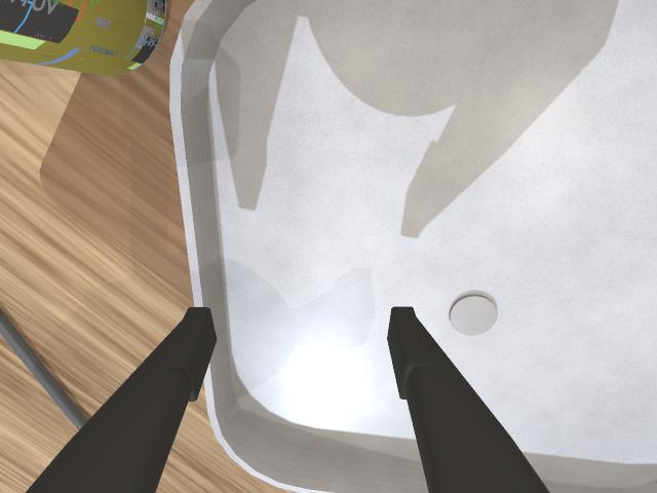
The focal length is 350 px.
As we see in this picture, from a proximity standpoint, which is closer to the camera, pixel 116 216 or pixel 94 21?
pixel 94 21

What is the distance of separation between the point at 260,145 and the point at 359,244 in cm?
5.7

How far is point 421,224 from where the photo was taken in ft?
0.461

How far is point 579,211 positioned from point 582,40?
0.058 meters

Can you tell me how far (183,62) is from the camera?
0.111 m

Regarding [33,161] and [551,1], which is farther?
[33,161]

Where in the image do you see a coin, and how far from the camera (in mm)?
[472,314], 150 mm

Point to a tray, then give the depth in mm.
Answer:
(425, 213), 139 mm

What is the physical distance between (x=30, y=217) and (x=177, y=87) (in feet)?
0.376

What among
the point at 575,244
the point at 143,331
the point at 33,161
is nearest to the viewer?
the point at 575,244

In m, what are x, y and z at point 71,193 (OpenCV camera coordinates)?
(-0.117, -0.024, 0.157)

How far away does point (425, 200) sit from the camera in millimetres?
137

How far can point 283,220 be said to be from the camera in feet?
0.481

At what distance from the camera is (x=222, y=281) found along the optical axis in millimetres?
160

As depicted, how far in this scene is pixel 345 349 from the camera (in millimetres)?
166

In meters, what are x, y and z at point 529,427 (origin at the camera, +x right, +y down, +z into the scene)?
(0.098, 0.088, 0.169)

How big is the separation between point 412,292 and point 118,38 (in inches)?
5.52

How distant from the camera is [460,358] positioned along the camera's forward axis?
16.0 cm

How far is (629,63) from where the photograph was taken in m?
0.114
